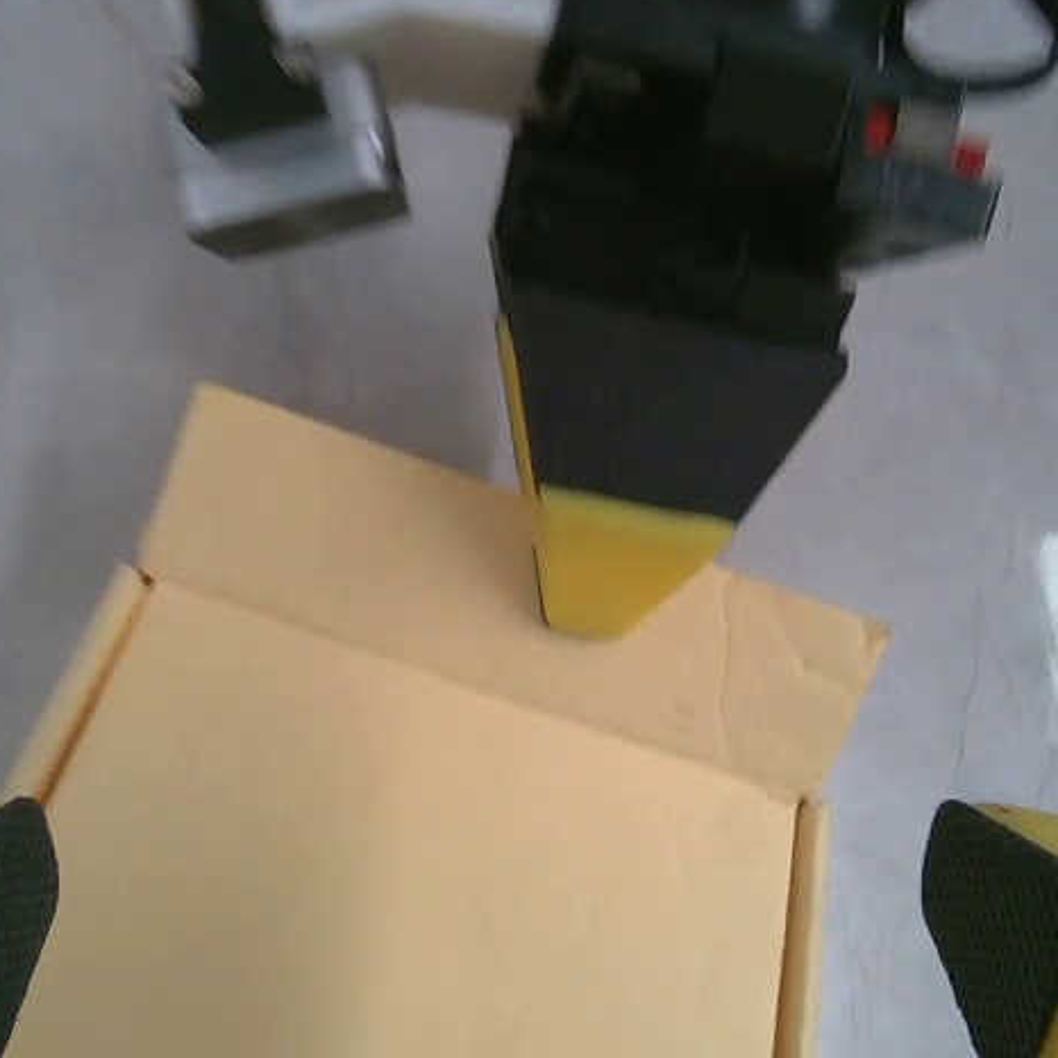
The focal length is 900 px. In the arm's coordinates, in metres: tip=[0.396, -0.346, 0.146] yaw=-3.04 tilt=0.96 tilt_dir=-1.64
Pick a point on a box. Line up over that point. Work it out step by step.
Box: at (371, 813)
Spot straight below the gripper: (388, 907)
Error right in the image ≈ -0.004 m
Error up in the image ≈ 0.017 m
Image right, in the arm's axes = (cos(yaw), sin(yaw)) = (cos(-3.04), sin(-3.04)) = (-0.995, -0.101)
Image up, in the arm's axes = (-sin(yaw), cos(yaw)) = (0.101, -0.995)
Move = error right × image right + error up × image up = -0.004 × (-0.995, -0.101) + 0.017 × (0.101, -0.995) = (0.006, -0.017) m
Goal = tip + move = (0.396, -0.346) + (0.006, -0.017) = (0.402, -0.363) m
Distance to move = √(0.006² + (-0.017)²) = 0.018 m
Already lined up (within 0.02 m)? 0.018 < 0.02, so yes
